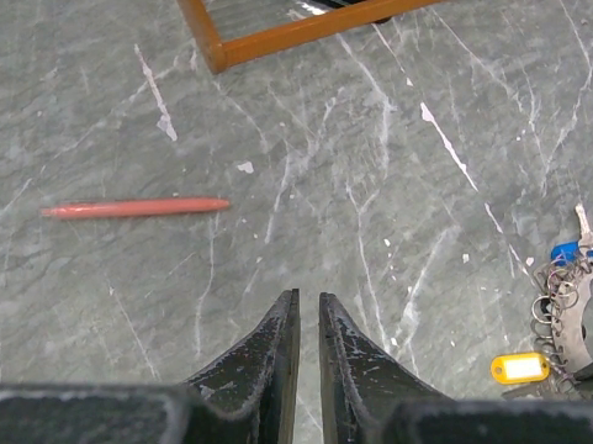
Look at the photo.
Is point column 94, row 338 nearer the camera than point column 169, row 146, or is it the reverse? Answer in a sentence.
Point column 94, row 338 is closest.
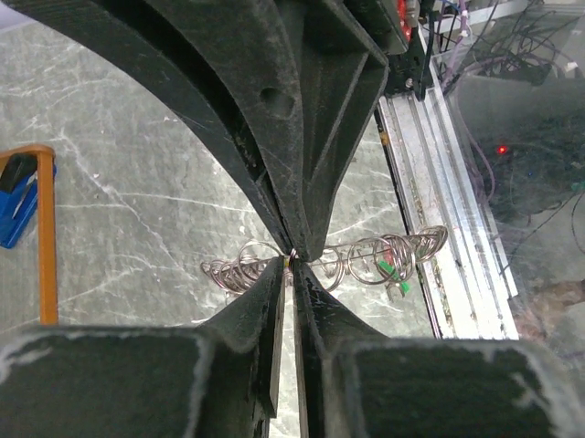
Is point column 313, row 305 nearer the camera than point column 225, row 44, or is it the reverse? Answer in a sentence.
Point column 225, row 44 is closest.
